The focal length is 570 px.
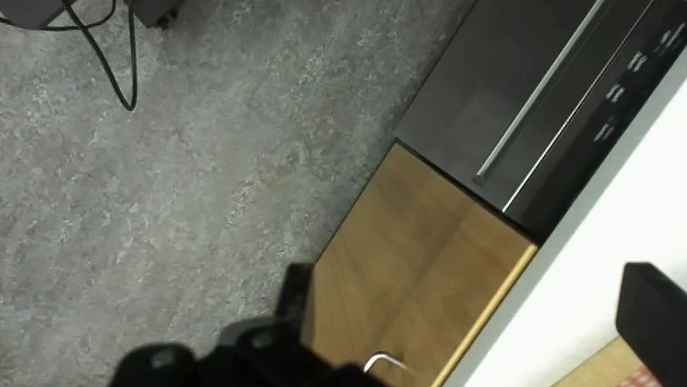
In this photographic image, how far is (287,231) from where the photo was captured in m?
1.309

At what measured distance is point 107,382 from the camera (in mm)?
1368

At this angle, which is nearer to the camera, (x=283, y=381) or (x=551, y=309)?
(x=283, y=381)

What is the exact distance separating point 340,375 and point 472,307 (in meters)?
0.425

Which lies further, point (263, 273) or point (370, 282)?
point (263, 273)

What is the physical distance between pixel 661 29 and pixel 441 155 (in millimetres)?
328

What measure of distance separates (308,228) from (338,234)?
14.6cm

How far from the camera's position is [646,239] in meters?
0.450

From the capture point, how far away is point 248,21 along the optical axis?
3.958ft

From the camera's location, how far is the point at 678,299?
0.428 ft

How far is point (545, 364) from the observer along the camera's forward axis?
46.2cm

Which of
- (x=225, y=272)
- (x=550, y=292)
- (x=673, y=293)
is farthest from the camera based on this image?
(x=225, y=272)

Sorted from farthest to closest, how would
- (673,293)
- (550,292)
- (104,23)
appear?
(104,23) → (550,292) → (673,293)

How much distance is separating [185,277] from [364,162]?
49.2 centimetres

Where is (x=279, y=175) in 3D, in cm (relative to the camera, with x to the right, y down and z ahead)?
(-14.4, -4.0, 128.1)

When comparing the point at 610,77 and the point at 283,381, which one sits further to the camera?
the point at 610,77

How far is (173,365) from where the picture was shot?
0.105 meters

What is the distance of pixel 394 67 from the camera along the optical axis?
1.245 m

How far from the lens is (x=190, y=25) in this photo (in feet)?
3.940

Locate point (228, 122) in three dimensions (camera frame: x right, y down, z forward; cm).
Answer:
(-25.1, -15.4, 125.0)

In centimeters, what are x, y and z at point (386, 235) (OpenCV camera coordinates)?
(6.6, 6.5, 87.3)

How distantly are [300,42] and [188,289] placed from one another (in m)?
0.619

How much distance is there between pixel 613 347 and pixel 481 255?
13.7 centimetres
